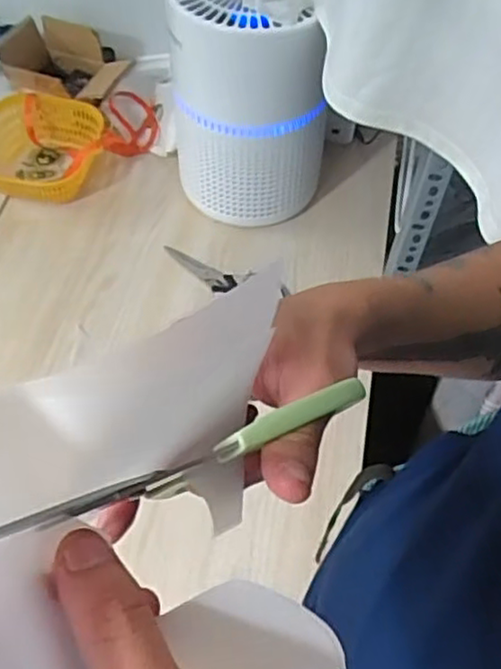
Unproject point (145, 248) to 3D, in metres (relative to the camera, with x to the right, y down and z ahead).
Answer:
(-0.141, -0.115, 0.901)

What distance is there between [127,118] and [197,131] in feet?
0.810

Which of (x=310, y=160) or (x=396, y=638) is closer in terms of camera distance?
(x=396, y=638)

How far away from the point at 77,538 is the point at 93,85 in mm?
861

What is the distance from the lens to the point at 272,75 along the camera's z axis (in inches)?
28.52

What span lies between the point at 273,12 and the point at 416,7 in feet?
0.599

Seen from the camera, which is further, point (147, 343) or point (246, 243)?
point (246, 243)

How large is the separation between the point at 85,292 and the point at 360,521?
54.2 centimetres

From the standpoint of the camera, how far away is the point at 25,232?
36.23 inches

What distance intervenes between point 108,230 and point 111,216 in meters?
0.024

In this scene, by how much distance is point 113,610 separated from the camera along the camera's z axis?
0.190 meters

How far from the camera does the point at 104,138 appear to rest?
3.084 feet

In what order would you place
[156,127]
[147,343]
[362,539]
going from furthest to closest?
[156,127] → [362,539] → [147,343]

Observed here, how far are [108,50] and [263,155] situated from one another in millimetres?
449

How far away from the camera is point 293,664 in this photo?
216 mm

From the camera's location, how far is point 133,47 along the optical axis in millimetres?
1144

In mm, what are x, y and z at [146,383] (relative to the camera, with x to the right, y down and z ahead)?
(-33, 15, 216)

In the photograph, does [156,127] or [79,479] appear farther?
[156,127]

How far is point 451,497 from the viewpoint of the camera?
351 mm

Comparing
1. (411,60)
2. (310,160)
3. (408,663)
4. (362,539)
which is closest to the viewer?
(408,663)

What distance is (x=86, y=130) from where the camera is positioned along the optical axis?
96.7cm

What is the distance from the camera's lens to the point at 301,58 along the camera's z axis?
71.1cm

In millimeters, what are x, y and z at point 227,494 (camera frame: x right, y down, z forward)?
(-10, 66, 286)
